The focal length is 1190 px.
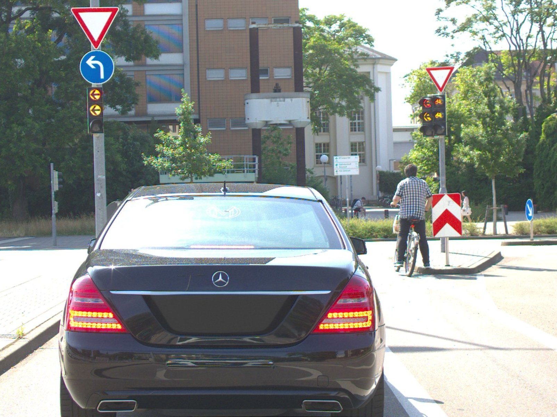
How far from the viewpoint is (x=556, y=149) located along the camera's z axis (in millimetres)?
69270

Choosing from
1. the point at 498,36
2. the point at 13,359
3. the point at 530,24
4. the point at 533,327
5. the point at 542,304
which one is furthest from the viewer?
the point at 498,36

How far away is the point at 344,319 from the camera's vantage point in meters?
6.12

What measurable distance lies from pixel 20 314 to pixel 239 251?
23.2 ft

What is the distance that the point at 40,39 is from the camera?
5772 centimetres

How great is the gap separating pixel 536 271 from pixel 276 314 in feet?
50.9

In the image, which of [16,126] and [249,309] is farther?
[16,126]

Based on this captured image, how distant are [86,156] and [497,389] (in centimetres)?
5212

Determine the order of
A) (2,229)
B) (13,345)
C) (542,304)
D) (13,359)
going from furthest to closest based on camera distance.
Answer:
(2,229)
(542,304)
(13,345)
(13,359)

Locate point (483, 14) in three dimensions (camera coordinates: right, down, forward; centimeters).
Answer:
(1327, -1252, 7734)

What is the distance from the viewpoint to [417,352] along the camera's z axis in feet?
36.2

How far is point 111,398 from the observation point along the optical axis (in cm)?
598

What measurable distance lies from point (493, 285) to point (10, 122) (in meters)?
43.8

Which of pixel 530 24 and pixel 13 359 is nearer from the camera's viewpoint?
pixel 13 359

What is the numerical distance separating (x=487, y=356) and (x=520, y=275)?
381 inches

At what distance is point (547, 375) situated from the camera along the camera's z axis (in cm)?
971

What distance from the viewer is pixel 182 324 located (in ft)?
19.7

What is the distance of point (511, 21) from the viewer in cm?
7744

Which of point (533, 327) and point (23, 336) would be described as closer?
point (23, 336)

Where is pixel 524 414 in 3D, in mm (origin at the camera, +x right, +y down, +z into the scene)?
(1642, 1372, 8004)

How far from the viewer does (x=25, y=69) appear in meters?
57.8

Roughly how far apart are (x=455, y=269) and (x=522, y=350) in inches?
363

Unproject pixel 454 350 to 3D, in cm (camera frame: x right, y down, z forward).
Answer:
(164, 132, 1113)
